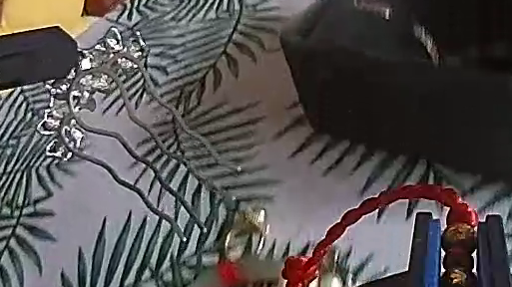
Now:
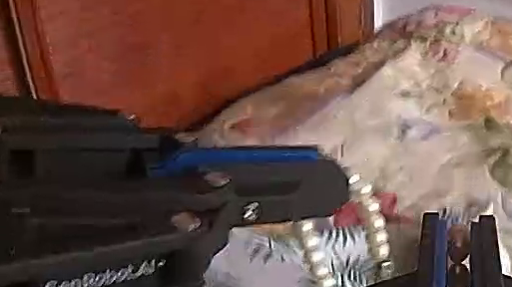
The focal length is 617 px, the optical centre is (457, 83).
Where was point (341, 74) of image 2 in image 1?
out of view
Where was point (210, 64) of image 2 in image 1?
out of view
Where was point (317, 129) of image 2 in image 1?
out of view
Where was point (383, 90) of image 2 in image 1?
out of view
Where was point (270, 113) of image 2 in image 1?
out of view
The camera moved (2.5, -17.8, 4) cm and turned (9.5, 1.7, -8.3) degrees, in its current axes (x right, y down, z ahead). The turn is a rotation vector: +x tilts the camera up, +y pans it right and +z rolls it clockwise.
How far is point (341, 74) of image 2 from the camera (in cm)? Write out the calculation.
Match in image 1: out of view, so can't triangulate
Depth ≈ 125.5 cm
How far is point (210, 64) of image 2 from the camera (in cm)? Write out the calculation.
Match in image 1: out of view, so can't triangulate
Depth ≈ 114.4 cm
